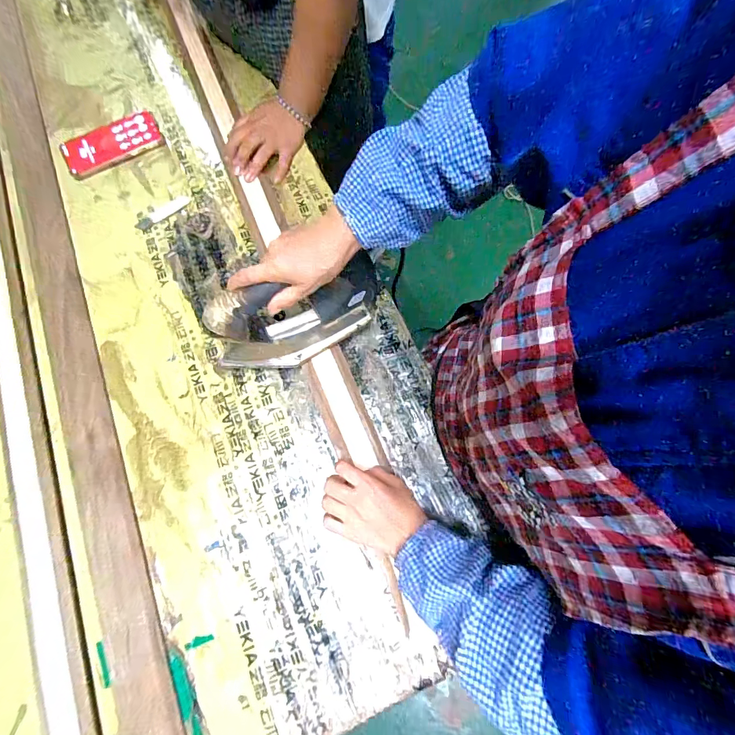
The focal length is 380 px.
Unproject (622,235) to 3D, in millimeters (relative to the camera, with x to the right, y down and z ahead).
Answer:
(136, -71, 203)

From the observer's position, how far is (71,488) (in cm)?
48.4

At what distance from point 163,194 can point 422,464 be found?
1.937 ft

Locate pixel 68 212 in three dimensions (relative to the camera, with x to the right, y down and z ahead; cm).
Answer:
(-47.6, -24.7, 60.2)

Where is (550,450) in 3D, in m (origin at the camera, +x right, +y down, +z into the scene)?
(0.103, 0.046, 0.213)

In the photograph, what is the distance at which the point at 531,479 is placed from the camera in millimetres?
236

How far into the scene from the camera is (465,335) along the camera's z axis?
0.47 metres

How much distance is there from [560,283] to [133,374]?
541 millimetres

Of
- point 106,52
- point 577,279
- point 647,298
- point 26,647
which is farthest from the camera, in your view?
point 106,52

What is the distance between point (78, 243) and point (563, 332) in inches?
27.32

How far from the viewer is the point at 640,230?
0.20 meters

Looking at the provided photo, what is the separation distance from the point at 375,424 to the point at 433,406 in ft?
0.27

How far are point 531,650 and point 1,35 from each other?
1252mm

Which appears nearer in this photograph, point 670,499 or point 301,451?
point 670,499

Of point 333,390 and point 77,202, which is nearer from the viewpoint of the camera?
point 333,390

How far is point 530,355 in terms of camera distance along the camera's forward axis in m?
0.24

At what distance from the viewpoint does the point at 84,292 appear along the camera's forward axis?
1.863 ft

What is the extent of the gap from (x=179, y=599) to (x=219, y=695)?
10.9 centimetres

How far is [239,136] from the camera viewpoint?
61.9 cm

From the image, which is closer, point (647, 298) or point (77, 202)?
point (647, 298)

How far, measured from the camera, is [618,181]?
0.21 m

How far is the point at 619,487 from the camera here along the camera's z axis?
186 millimetres

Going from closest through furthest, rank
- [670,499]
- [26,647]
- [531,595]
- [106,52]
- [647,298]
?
1. [670,499]
2. [647,298]
3. [531,595]
4. [26,647]
5. [106,52]
